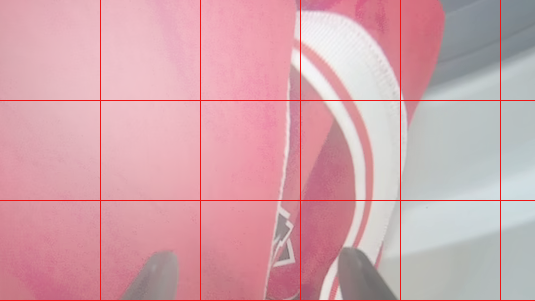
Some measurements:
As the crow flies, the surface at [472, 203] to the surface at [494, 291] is 95 millimetres.
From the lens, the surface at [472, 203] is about 190 millimetres away.
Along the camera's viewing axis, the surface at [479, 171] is 180 millimetres out.
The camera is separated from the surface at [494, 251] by 205 millimetres.
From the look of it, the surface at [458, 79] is 144 millimetres from the camera.
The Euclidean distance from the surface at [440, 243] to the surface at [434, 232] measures 6 millimetres.
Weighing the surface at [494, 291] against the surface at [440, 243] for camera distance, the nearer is the surface at [440, 243].
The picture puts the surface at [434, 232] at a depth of 197 millimetres.
